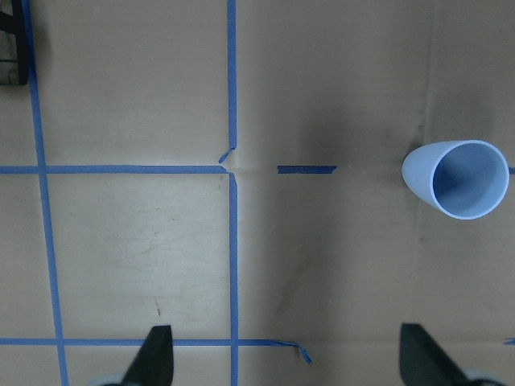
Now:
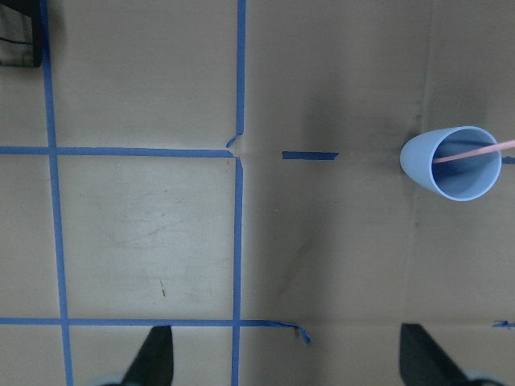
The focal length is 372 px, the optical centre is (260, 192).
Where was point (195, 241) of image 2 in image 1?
[190, 259]
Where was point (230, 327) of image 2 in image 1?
[228, 347]
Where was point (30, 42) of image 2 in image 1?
[16, 59]
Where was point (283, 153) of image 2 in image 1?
[278, 167]
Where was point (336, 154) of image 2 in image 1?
[334, 168]
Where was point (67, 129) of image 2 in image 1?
[56, 147]
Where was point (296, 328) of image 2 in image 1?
[296, 347]
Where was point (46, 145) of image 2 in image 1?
[35, 164]
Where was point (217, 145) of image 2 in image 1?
[210, 160]
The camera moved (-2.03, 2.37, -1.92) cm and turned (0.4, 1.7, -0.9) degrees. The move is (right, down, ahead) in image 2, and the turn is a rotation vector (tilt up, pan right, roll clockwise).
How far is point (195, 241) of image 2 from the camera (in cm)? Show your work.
Match in image 1: (190, 259)
Lens distortion: small
With the camera's turn undone = (190, 259) rotated by (-0.4, -1.7, 0.9) degrees = (177, 261)
Shift in y = 261 - 241 = 20 px
Pixels from centre = 261 - 192 = 69 px
Depth = (focal length * move down - pixels from centre * move ahead) / shift = (372 * 2.37 - 69 * (-1.92)) / 20 = (881.64 - (-132.48)) / 20 = 1014.12 / 20 = 50.7 cm
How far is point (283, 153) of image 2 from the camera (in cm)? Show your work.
Match in image 1: (278, 167)
Lens distortion: small
With the camera's turn undone = (278, 167) rotated by (-0.4, -1.7, 0.9) degrees = (267, 170)
Shift in y = 170 - 153 = 17 px
Pixels from centre = 170 - 192 = -22 px
Depth = (focal length * move down - pixels from centre * move ahead) / shift = (372 * 2.37 - (-22) * (-1.92)) / 17 = (881.64 - 42.24) / 17 = 839.4 / 17 = 49.4 cm
